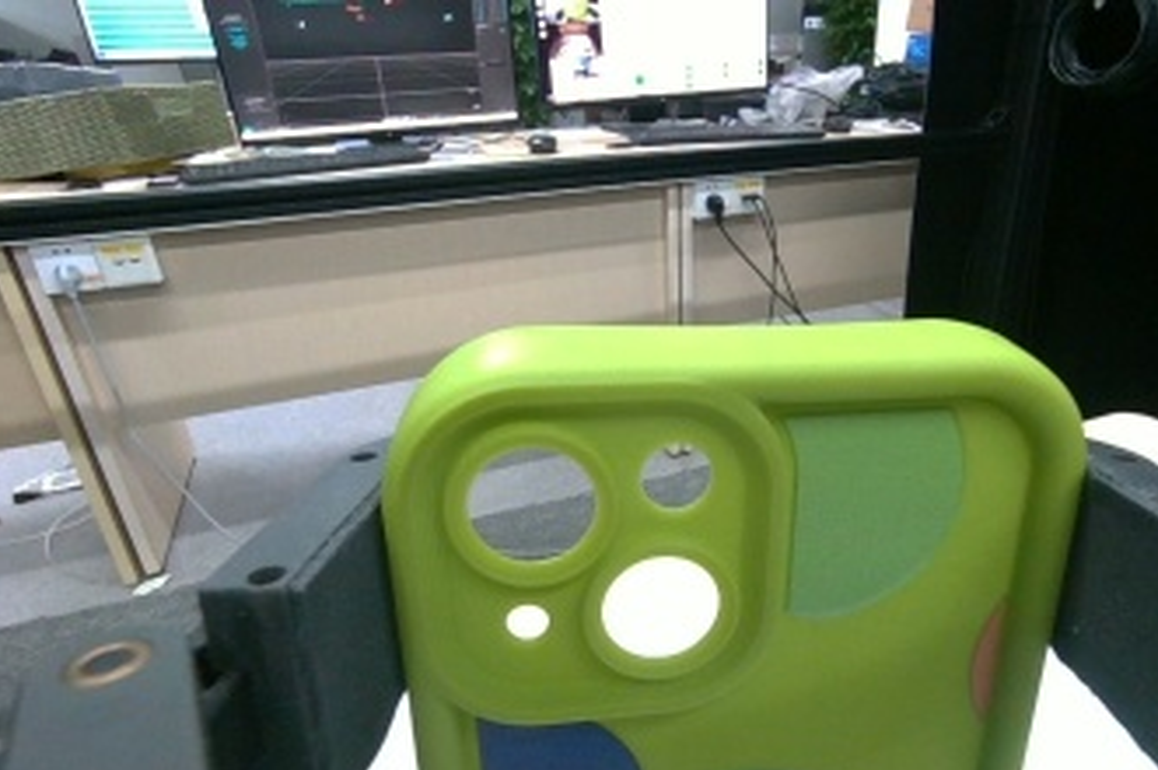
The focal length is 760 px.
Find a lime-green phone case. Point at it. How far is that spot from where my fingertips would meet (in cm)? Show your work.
Where the fingertips would meet: pixel (732, 471), depth ≈ 11.4 cm
Lime-green phone case: pixel (778, 691), depth ≈ 8.7 cm
Forward = object depth − fingertip depth = 8.7 − 11.4 = -2.7 cm
Right of the fingertips ≈ 0.3 cm
Down from the fingertips ≈ 2.4 cm
Straight-line distance = √(forward² + right² + down²) = √((-2.7)² + 0.3² + 2.4²) = 3.6 cm
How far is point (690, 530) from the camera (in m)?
0.080
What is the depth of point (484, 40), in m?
1.686
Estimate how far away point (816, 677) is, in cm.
8.7
